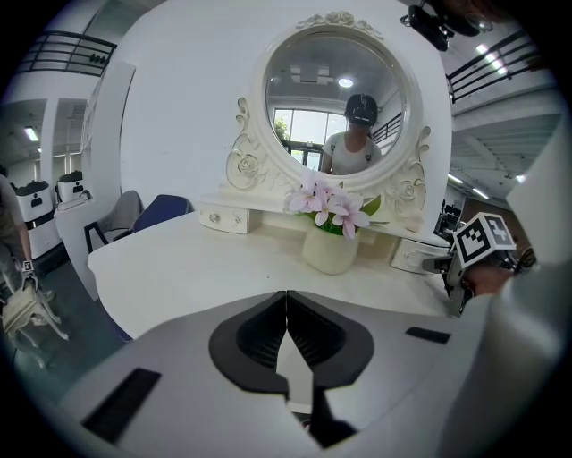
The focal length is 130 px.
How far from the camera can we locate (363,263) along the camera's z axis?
286mm

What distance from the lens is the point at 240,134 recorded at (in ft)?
1.220

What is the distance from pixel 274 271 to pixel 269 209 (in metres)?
0.142

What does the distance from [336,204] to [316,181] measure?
5.2 centimetres

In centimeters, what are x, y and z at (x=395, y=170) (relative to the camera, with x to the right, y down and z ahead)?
(32.0, -16.4, 30.8)

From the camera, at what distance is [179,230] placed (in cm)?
33.6

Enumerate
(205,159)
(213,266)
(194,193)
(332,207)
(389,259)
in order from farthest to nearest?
(194,193), (205,159), (389,259), (213,266), (332,207)

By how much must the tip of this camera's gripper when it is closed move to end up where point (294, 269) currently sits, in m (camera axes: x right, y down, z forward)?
(0.011, 0.027, 0.139)

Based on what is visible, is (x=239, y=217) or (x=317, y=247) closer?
(x=317, y=247)

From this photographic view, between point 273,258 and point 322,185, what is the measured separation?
17.1cm

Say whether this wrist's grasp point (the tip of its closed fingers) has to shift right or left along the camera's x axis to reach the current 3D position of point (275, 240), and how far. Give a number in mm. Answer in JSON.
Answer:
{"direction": "left", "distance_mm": 31}

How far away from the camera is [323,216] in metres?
0.197

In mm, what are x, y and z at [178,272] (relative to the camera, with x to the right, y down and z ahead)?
(-186, 80, 196)

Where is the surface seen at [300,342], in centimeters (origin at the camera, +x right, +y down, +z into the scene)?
(1.2, 8.6, 8.3)

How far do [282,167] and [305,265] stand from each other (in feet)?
0.925

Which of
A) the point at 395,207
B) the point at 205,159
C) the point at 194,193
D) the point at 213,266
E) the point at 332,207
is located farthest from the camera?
the point at 194,193

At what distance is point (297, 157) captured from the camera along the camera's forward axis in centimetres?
39.7

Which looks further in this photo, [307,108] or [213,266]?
[307,108]

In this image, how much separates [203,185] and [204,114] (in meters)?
0.290

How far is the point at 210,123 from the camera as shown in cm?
39.5

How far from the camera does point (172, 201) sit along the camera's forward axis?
1.757 feet

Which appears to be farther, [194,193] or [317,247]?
[194,193]

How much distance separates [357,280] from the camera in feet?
0.761

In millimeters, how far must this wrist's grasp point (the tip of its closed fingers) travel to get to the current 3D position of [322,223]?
112

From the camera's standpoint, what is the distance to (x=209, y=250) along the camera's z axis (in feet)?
0.895

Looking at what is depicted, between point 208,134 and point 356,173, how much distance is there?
53.3cm

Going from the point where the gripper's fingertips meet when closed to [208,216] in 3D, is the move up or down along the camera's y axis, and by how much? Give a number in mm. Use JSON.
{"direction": "up", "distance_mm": 85}
